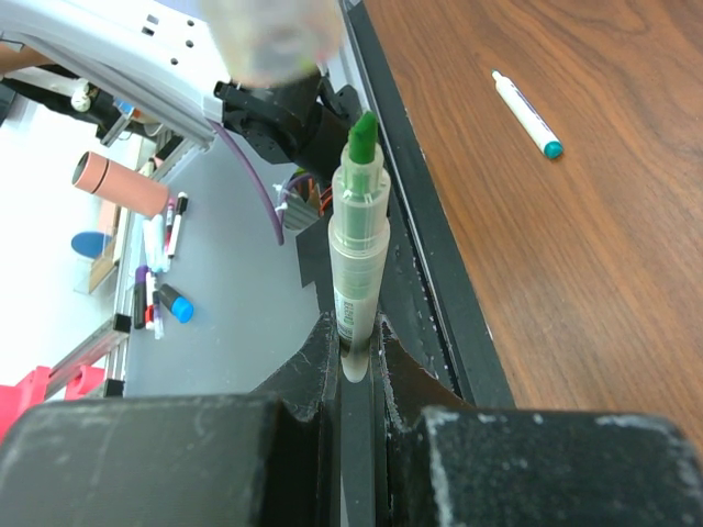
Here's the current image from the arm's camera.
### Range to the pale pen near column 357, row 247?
0.088 meters.

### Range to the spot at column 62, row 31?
0.297 meters.

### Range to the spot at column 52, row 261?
2.239 meters.

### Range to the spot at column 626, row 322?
0.248 meters.

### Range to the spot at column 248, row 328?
0.477 meters.

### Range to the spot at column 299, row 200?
0.487 meters.

